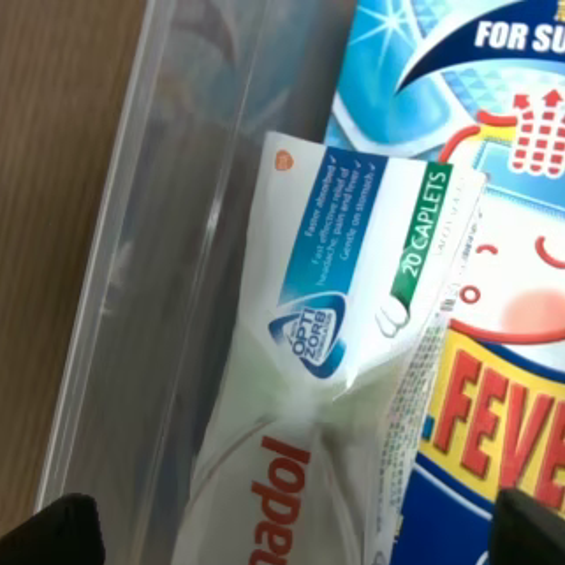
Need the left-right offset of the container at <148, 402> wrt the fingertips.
4.9cm left

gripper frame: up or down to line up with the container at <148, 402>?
down

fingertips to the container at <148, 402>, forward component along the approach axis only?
10.9cm

